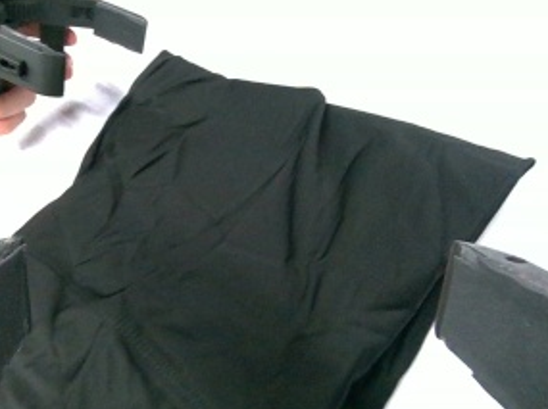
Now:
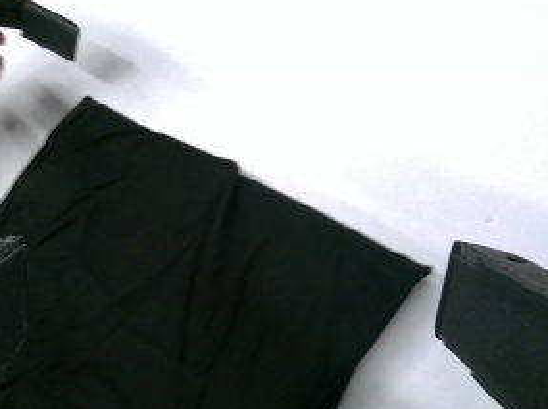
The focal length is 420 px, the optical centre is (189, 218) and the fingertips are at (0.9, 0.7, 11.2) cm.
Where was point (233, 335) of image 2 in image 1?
[341, 230]
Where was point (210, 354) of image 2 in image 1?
[320, 249]
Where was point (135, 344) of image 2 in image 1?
[241, 251]
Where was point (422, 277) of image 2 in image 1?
[527, 169]
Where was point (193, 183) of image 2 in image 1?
[279, 113]
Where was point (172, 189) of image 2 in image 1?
[258, 120]
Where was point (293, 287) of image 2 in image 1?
[395, 186]
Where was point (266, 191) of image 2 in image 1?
[354, 112]
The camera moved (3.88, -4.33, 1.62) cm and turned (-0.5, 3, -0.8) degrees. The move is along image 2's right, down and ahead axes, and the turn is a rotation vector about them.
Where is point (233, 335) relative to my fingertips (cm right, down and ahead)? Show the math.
Match in image 1: (341, 230)
Lens distortion: small
Without the rotation = (341, 230) rotated by (0.5, -3, 0.8) degrees = (316, 228)
Shift in y = 228 - 335 = -107 px
Pixels from centre = 228 - 218 = 10 px
Depth = (focal length * move down - pixels from centre * move ahead) / shift = (420 * (-4.33) - 10 * 1.62) / (-107) = (-1818.6 - 16.2) / (-107) = -1834.8 / (-107) = 17.1 cm
Right of the camera = (x - centre x) * depth / focal length = (233 - 189) * 17.1 / 420 = 1.8 cm
Down from the camera = (y - centre y) * depth / focal length = (335 - 218) * 17.1 / 420 = 4.8 cm
Offset = (right, down, depth) - fingertips = (1.8, 4.8, 17.1) - (0.9, 0.7, 11.2) = (0.9, 4.1, 5.9) cm
Is that point where the fingertips would close? no
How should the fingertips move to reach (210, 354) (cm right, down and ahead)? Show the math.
Match in image 1: (320, 249)
Lens distortion: small
Without the rotation = (320, 249) rotated by (0.5, -3, 0.8) degrees = (296, 247)
Shift in y = 247 - 354 = -107 px
Pixels from centre = 247 - 218 = 29 px
Depth = (focal length * move down - pixels from centre * move ahead) / shift = (420 * (-4.33) - 29 * 1.62) / (-107) = (-1818.6 - 46.98) / (-107) = -1865.58 / (-107) = 17.4 cm
Right of the camera = (x - centre x) * depth / focal length = (210 - 189) * 17.4 / 420 = 0.9 cm
Down from the camera = (y - centre y) * depth / focal length = (354 - 218) * 17.4 / 420 = 5.6 cm
Offset = (right, down, depth) - fingertips = (0.9, 5.6, 17.4) - (0.9, 0.7, 11.2) = (0.0, 4.9, 6.2) cm
Is that point where the fingertips would close? no
